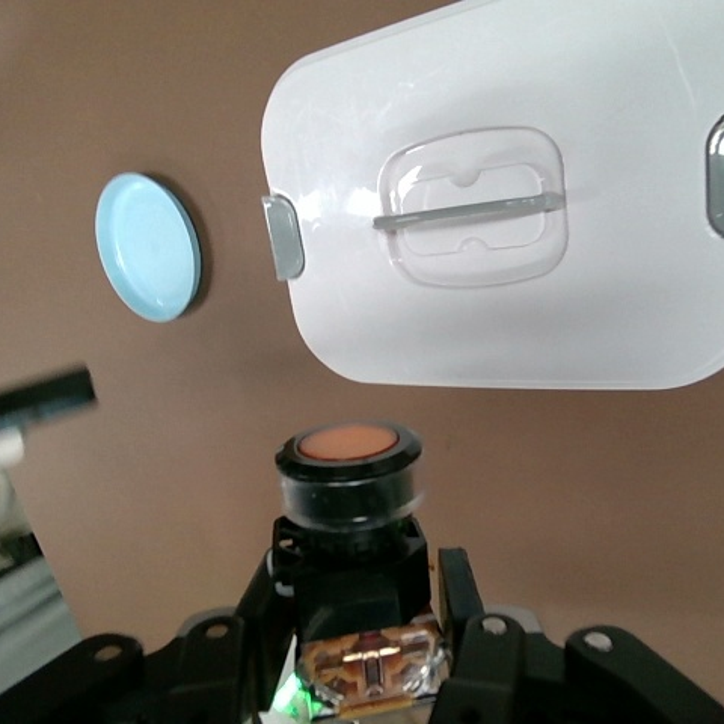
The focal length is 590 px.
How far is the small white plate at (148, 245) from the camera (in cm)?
72.3
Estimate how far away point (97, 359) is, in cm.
89.2
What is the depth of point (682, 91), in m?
0.296
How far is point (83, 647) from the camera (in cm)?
10.7
